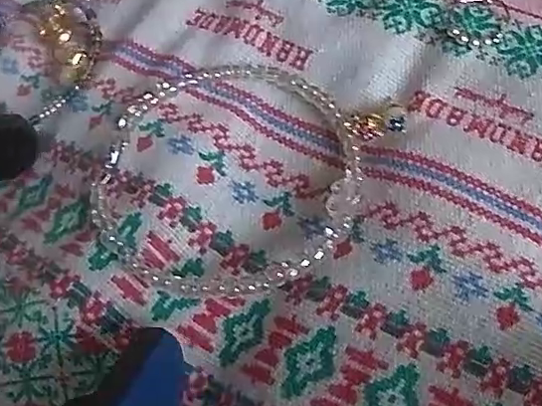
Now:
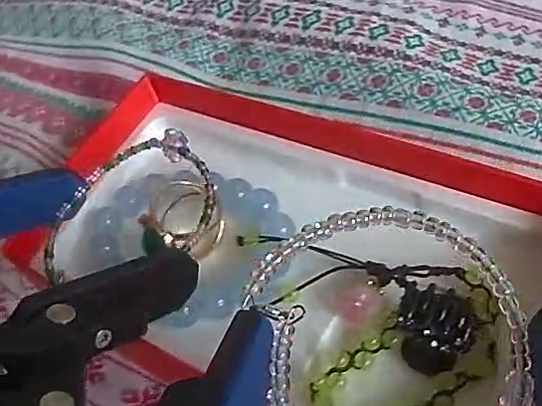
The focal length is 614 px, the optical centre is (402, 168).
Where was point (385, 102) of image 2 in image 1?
out of view
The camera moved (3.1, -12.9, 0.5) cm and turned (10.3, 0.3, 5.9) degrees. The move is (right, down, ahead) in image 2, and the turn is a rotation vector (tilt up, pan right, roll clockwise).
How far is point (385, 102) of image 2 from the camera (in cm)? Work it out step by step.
Same point in image 1: out of view, so can't triangulate
Depth ~ 25.8 cm
